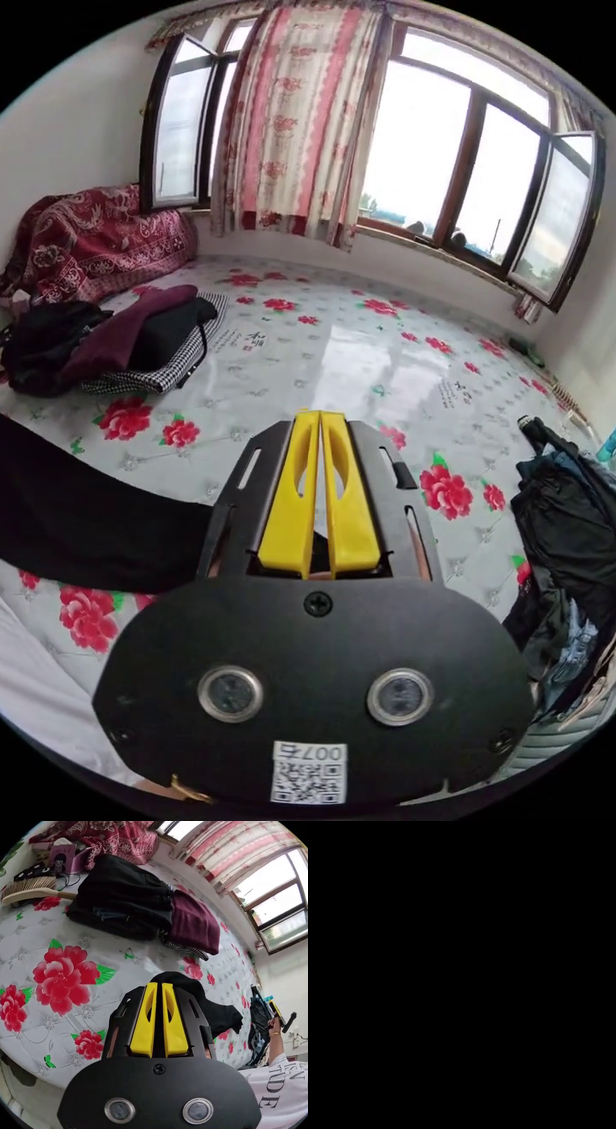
How far off is pixel (105, 978) from the maroon garment at pixel (195, 925) (cm)? Reply in plain English.
=> approx 44.9 centimetres
How far off is pixel (188, 961) from pixel (229, 903) (cm)? Reply in plain English.
=> approx 174.7 centimetres
How far off is pixel (79, 1022) from pixel (248, 997) (cm)? Reply in plain English.
=> approx 160.8 centimetres
How far off is pixel (118, 956) from pixel (75, 1058) (cm)? Reply in plain English.
=> approx 36.7 centimetres
Camera distance of the maroon garment at pixel (195, 925) (cm)? Reply in plain English.
=> About 47.3 centimetres.
Depth to pixel (248, 997), please. Measure in cm. Reply in plain English.
=> About 104.8 centimetres.
Which is closest to the camera between pixel (118, 956) and pixel (229, 903)? Reply in plain English.
=> Pixel (118, 956), I think.
